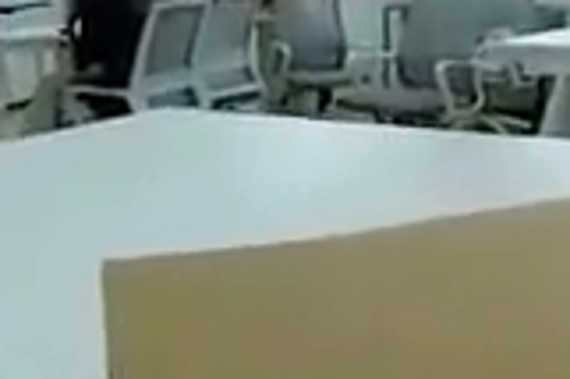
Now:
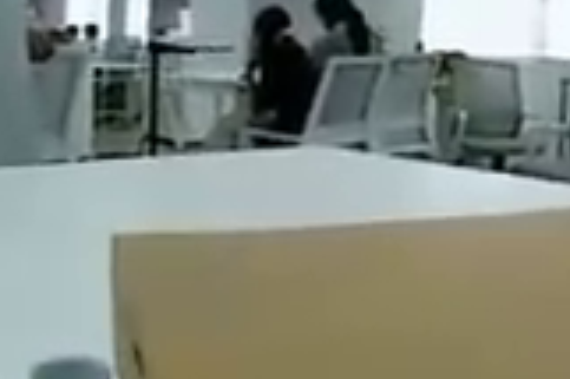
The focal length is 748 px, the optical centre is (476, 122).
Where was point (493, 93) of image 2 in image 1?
[316, 25]
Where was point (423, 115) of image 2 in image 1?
[246, 53]
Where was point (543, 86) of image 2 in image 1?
[365, 15]
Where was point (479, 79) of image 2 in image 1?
[301, 12]
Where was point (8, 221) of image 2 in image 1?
out of view
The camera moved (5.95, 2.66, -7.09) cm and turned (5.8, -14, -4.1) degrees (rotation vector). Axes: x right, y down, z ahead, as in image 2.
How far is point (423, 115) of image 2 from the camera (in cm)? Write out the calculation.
Match in image 1: (246, 53)
Lens distortion: too large to triangulate
Depth ≈ 400.6 cm
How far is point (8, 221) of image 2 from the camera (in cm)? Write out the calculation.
Match in image 1: out of view, so can't triangulate
Depth ≈ 52.7 cm
